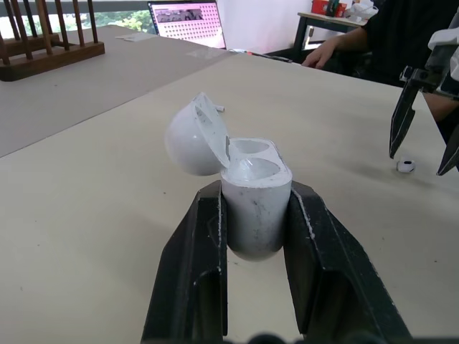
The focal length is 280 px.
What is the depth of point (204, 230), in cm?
6.7
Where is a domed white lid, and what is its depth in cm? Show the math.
Position in the image: (196, 140)
Edge pixels: (181, 110), (214, 173)
Apparent size = √((214 − 181)² + (173 − 110)²) = 71 px
True size ≈ 2.0 cm
Distance = focal length × true size ÷ apparent size = 280 × 2.0 ÷ 71 = 7.9 cm
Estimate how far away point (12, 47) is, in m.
0.42
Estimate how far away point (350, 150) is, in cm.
30.8
